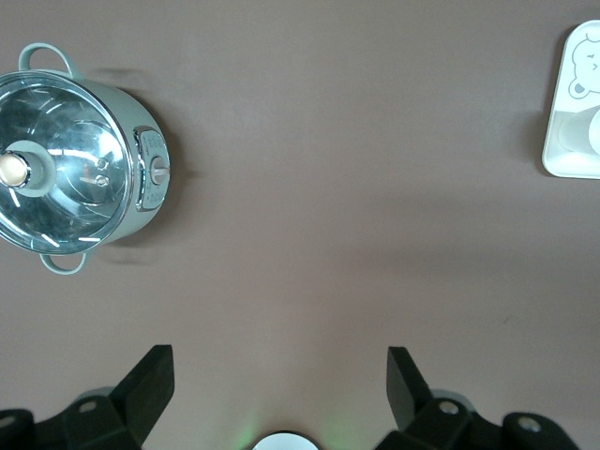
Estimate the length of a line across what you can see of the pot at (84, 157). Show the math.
Real size ≈ 26.0 cm
Edge pixels: (11, 241), (117, 89)
Size in pixels = √((117 − 11)² + (241 − 89)²) = 185 px
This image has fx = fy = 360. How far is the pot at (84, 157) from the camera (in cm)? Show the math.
Depth = focal length × real size / size in pixels = 360 × 26.0 / 185 = 50.6 cm
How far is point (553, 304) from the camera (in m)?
0.614
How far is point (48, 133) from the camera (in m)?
0.527
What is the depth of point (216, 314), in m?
0.656
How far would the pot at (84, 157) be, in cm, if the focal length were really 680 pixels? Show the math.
Depth = focal length × real size / size in pixels = 680 × 26.0 / 185 = 95.6 cm
